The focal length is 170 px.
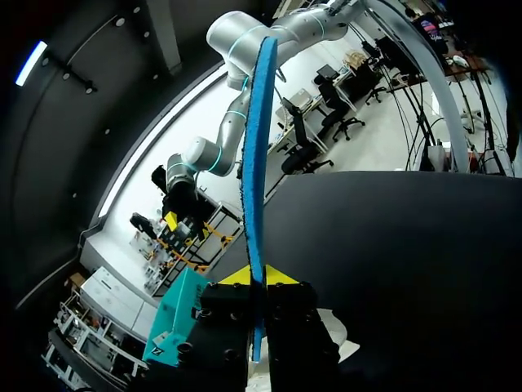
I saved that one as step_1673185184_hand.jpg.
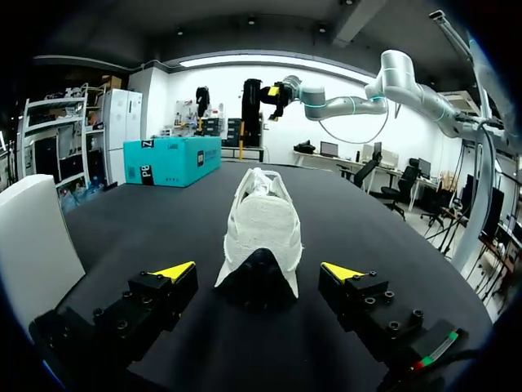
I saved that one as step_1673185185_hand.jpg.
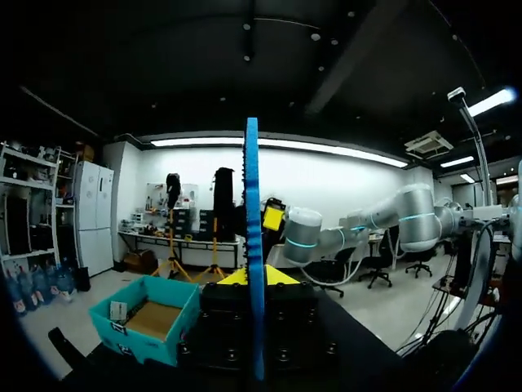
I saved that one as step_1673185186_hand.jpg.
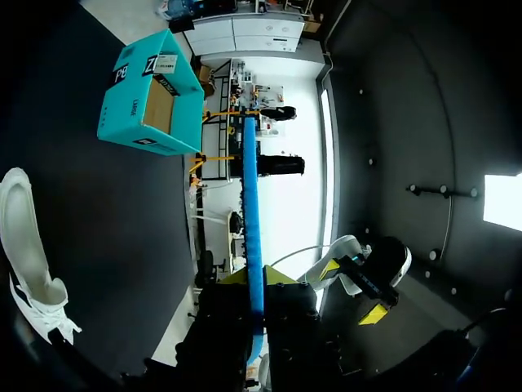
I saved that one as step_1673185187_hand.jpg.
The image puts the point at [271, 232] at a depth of 10.9 ft.
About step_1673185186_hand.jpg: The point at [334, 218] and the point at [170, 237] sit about 10.3 ft from each other.
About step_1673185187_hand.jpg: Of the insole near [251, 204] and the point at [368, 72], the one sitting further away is the point at [368, 72].
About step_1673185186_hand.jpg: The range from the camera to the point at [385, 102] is 7.5 ft.
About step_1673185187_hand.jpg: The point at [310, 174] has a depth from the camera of 10.7 ft.
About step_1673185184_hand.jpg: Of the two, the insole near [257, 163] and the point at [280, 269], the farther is the point at [280, 269].
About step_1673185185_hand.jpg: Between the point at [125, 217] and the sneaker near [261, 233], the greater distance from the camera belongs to the point at [125, 217].
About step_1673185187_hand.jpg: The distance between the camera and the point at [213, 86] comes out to 9.0 ft.
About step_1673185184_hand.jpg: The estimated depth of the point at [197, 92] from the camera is 8.7 ft.
